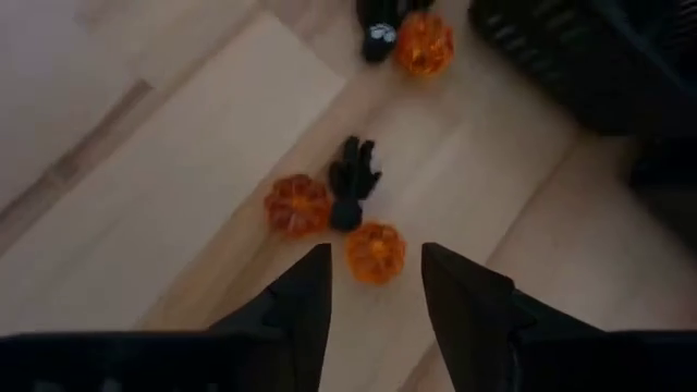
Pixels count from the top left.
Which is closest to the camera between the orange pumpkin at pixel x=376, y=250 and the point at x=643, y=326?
The orange pumpkin at pixel x=376, y=250.

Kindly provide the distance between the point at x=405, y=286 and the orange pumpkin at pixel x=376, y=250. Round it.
Approx. 0.02m.

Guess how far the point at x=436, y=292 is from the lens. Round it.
Approx. 0.09m.

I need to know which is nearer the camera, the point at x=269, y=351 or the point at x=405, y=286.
The point at x=269, y=351.

